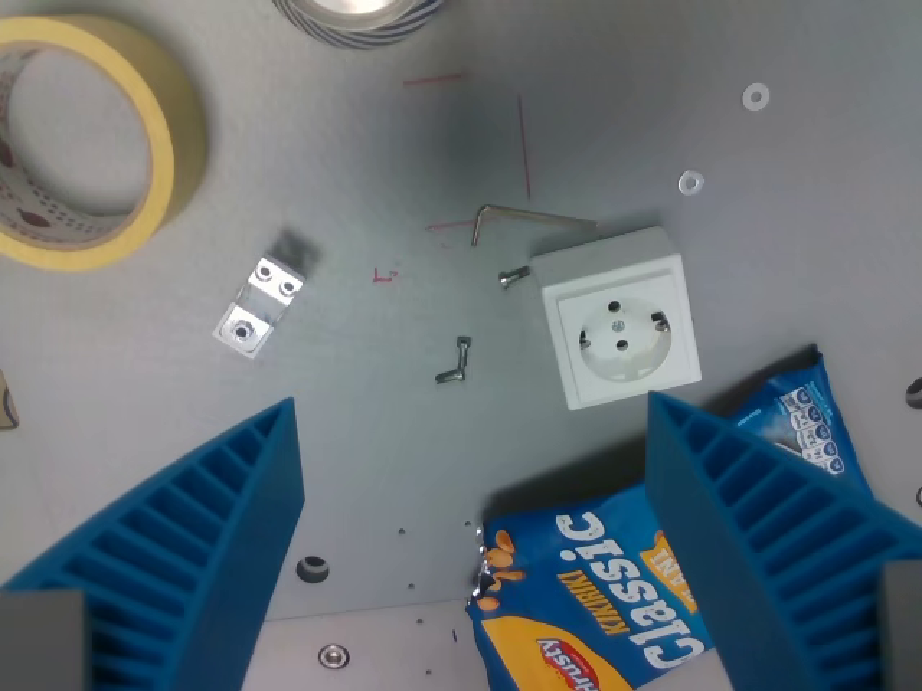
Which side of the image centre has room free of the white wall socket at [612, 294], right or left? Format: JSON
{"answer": "left"}

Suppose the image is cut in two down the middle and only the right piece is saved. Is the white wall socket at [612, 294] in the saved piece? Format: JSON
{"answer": "yes"}

